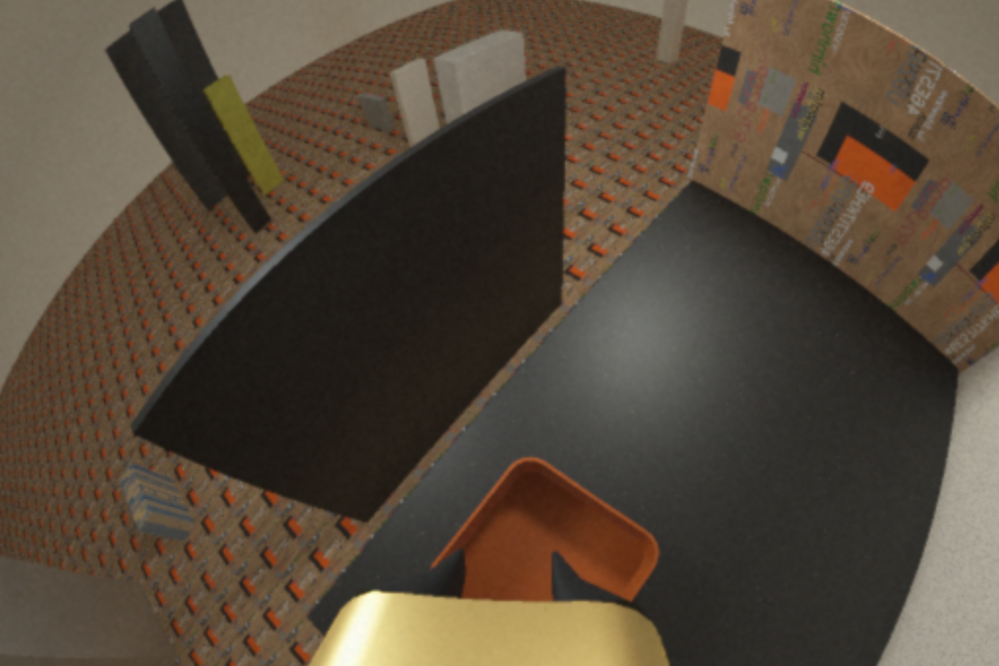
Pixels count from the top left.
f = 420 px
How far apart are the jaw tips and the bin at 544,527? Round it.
I estimate 13 inches.
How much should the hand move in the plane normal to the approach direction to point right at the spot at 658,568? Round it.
Slide 6 inches right and 8 inches down.
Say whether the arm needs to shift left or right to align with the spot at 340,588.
From what I can see, left.
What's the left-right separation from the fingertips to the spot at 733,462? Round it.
Best guess: 10 inches right.
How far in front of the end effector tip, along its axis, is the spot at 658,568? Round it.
10 inches forward.
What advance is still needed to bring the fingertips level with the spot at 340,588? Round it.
About 10 inches along the axis.
